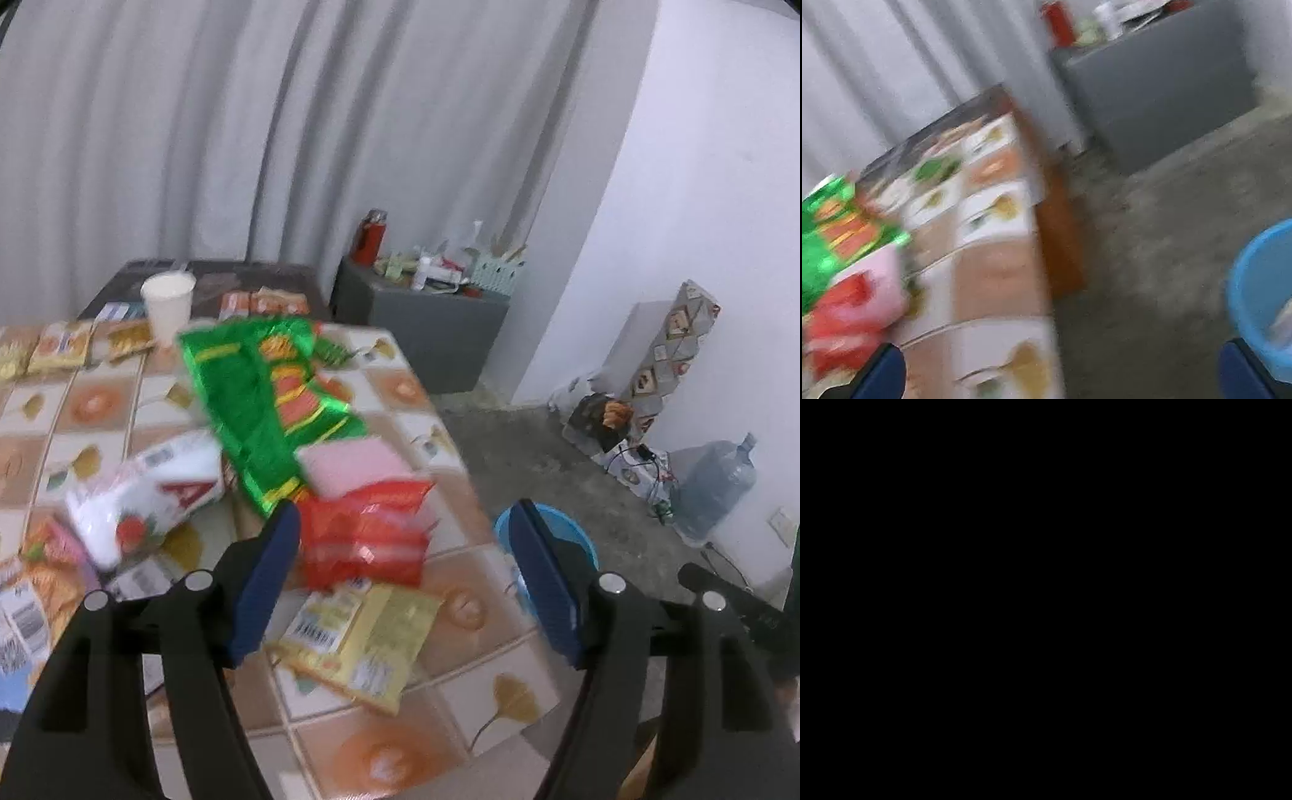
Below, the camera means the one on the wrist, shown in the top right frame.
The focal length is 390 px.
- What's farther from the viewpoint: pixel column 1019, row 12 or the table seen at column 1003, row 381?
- pixel column 1019, row 12
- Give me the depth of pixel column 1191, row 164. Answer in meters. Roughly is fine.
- 1.09 meters
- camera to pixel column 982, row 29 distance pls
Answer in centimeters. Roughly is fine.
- 113 centimeters
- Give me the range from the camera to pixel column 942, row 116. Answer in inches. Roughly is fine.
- 45 inches
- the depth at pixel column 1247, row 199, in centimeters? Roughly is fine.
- 88 centimeters
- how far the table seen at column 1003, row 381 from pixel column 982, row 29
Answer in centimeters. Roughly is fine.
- 111 centimeters
